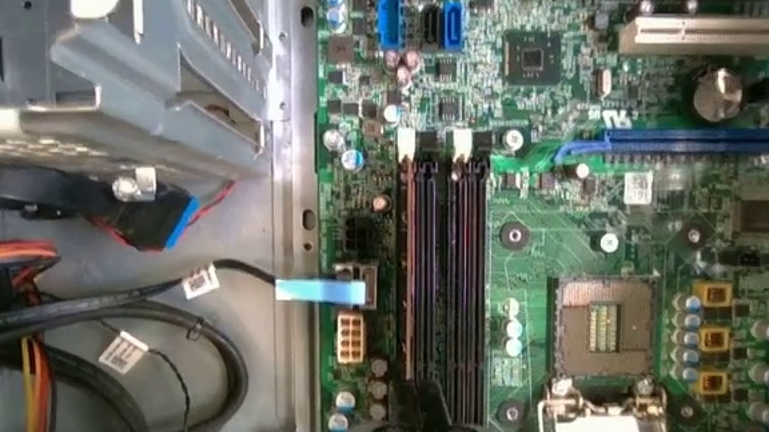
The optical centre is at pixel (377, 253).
Tell me the coordinates of the processor chip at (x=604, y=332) in the camera's frame of reference, where the axes are x right, y down, z forward, in inches.
[3.7, 1.3, 8.6]
